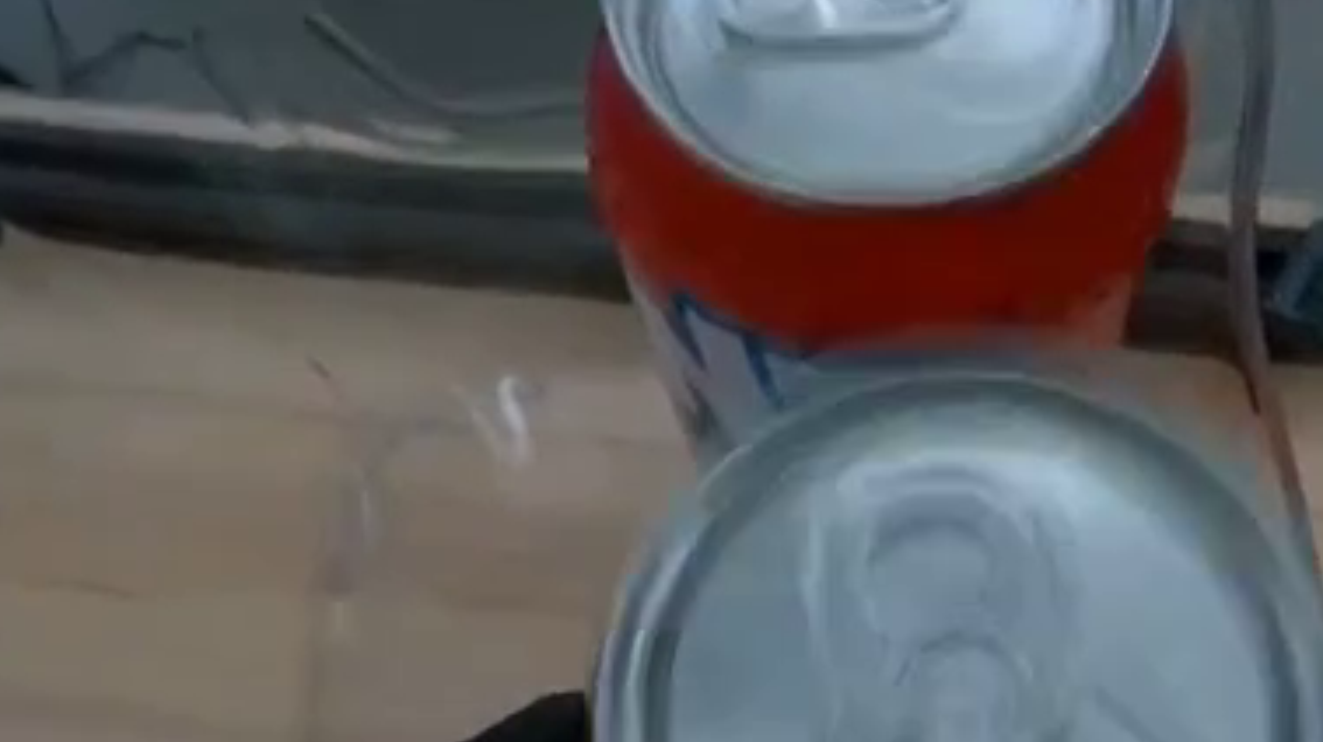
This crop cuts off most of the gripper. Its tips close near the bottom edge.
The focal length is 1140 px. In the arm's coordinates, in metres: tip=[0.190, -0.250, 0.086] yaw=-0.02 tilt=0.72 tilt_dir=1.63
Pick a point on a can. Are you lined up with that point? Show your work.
Can: pixel (974, 705)
Going straight down, the gripper lands at: (929, 732)
Gap right in the picture ≈ 0.002 m
Gap up in the picture ≈ -0.003 m
Picture right, in the arm's axes = (cos(yaw), sin(yaw)) = (cos(-0.02), sin(-0.02)) = (1.000, -0.020)
Picture up, in the arm's axes = (-sin(yaw), cos(yaw)) = (0.020, 1.000)
Move = gap right × picture right + gap up × picture up = 0.002 × (1.000, -0.020) + (-0.003) × (0.020, 1.000) = (0.002, -0.003) m
Target = tip + move = (0.190, -0.250) + (0.002, -0.003) = (0.192, -0.253) m
Length of the move = √(0.002² + (-0.003)²) = 0.004 m
Lined up (within 0.02 m)? 0.004 < 0.02, so yes
